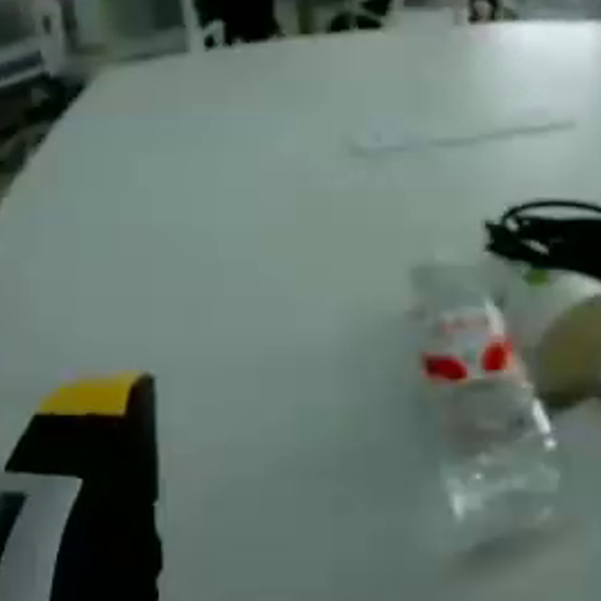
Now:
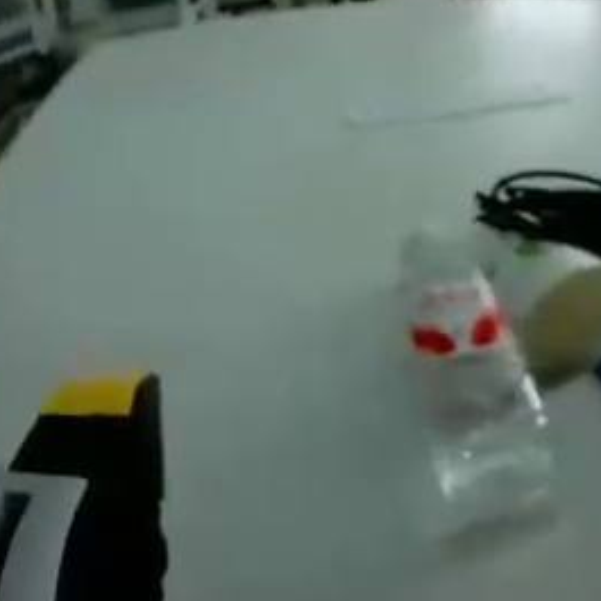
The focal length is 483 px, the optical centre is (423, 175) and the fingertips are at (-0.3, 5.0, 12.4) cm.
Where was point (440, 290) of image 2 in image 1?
[451, 318]
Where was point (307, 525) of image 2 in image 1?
[316, 542]
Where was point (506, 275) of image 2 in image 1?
[516, 303]
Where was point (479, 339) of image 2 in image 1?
[489, 365]
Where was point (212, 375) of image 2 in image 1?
[216, 392]
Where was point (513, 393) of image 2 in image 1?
[523, 418]
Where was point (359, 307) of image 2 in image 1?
[368, 332]
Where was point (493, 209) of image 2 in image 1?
[502, 238]
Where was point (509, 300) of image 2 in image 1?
[518, 328]
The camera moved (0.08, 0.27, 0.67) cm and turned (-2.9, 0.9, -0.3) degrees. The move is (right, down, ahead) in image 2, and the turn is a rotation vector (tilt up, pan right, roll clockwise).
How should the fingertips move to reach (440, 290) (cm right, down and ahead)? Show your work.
Same point in image 1: (451, 318)
Lens distortion: small
Corrected for the turn = (451, 318) rotated by (2.9, -0.9, 0.3) degrees = (442, 292)
Parallax in x = 442 − 440 = 2 px, too small to triangulate
Depth ≈ 23.7 cm
Right of the camera = (x − centre x) × depth / focal length = (440 − 423) × 23.7 / 483 = 0.8 cm
Down from the camera = (y − centre y) × depth / focal length = (290 − 175) × 23.7 / 483 = 5.6 cm
Offset = (right, down, depth) − fingertips = (0.8, 5.6, 23.7) − (-0.3, 5.0, 12.4) = (1.1, 0.6, 11.3) cm
Would closing now pinch that exact spot? no
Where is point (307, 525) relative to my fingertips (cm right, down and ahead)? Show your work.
Same point in image 1: (316, 542)
Lens distortion: too large to triangulate
Depth ≈ 17.1 cm
Right of the camera ≈ -5.3 cm
Down from the camera ≈ 15.8 cm
Offset = (right, down, depth) − fingertips = (-5.3, 15.8, 17.1) − (-0.3, 5.0, 12.4) = (-5.0, 10.8, 4.7) cm
Would closing now pinch that exact spot? no
